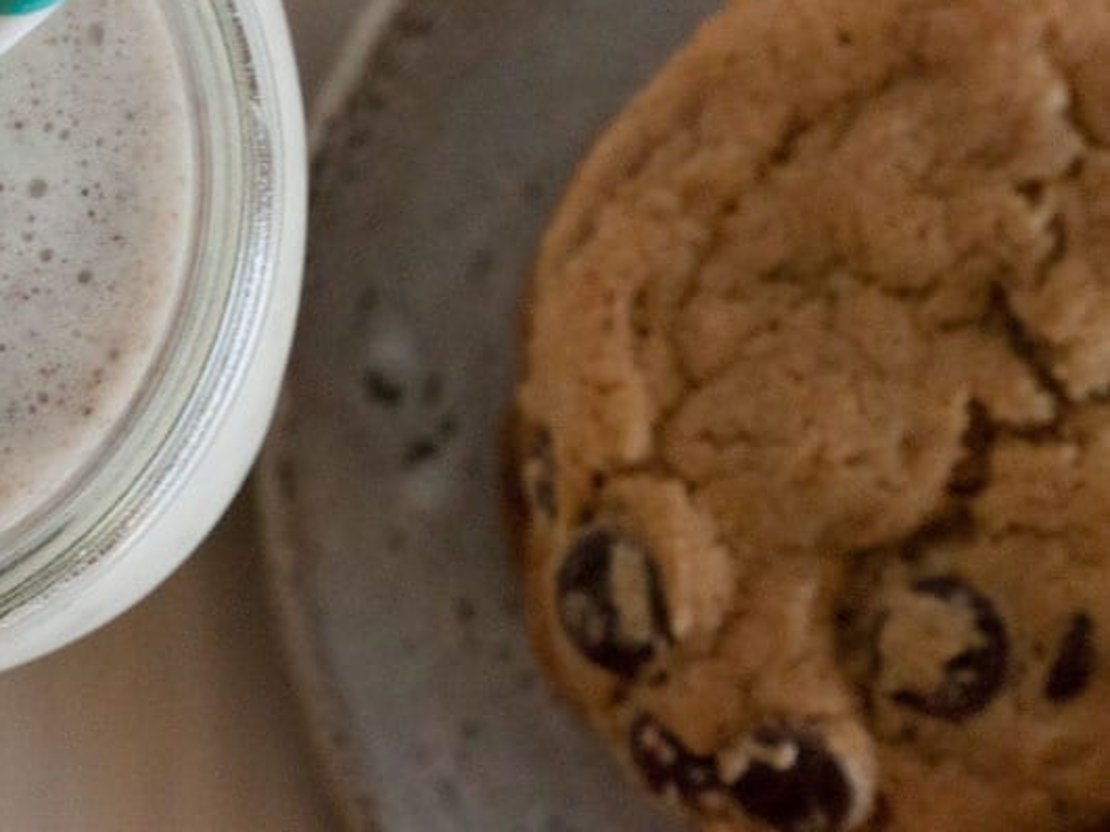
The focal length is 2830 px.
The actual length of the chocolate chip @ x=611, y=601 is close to 1.2 centimetres.
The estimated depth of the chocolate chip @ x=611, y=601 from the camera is 21.2 centimetres.
